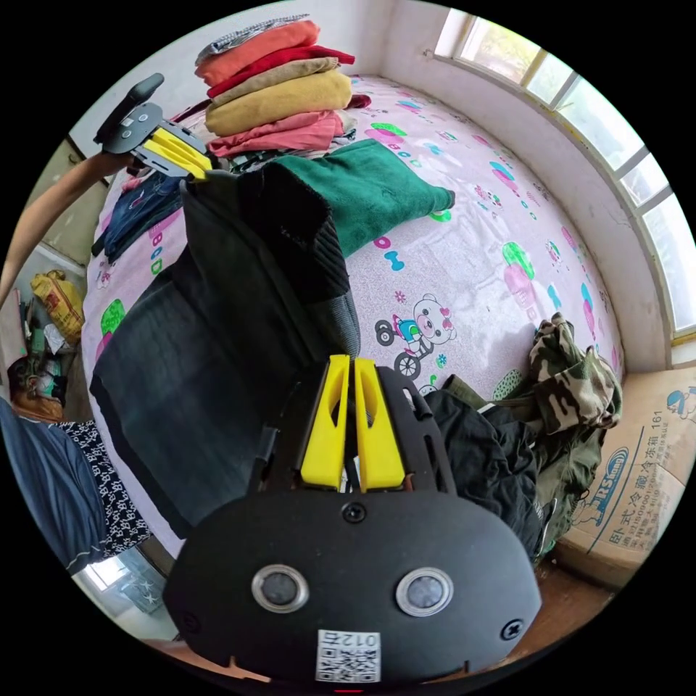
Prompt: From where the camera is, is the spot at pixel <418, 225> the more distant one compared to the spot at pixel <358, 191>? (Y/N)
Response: Y

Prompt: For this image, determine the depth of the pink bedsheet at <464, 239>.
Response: approx. 0.513 meters

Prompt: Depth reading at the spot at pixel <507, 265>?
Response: approx. 0.520 meters

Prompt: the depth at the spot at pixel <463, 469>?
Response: approx. 0.371 meters

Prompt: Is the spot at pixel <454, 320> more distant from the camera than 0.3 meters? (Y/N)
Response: Y

